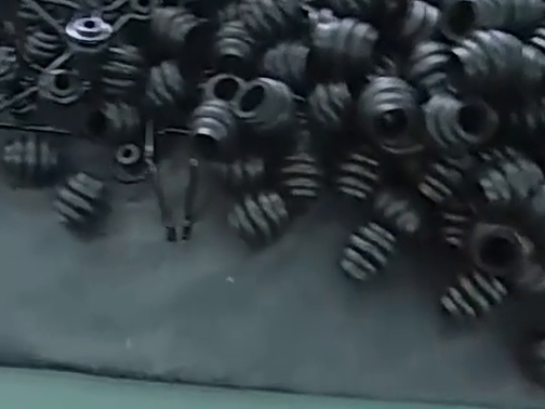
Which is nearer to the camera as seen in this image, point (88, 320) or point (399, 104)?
point (399, 104)

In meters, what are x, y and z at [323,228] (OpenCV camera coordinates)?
(0.047, 0.022, 0.638)

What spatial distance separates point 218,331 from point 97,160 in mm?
199

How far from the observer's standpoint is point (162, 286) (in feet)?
2.068

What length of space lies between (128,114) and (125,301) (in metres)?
0.177

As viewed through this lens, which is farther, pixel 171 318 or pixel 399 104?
pixel 171 318

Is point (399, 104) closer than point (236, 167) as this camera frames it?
Yes

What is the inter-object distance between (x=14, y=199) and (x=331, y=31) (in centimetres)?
34.4

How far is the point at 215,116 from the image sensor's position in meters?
0.596

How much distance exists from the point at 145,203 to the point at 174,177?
0.038 metres

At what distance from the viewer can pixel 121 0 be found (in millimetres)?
627

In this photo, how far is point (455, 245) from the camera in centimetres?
61.8

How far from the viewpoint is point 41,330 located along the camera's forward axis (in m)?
0.608

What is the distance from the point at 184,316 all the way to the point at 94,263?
3.95 inches

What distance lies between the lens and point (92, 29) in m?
0.570

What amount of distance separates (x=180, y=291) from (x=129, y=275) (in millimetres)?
51

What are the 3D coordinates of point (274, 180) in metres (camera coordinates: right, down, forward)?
(0.001, -0.023, 0.626)

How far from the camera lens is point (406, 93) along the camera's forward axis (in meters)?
0.562

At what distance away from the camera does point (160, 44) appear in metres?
0.629

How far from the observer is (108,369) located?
23.76 inches

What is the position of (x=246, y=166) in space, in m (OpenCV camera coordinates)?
(-0.025, -0.036, 0.617)
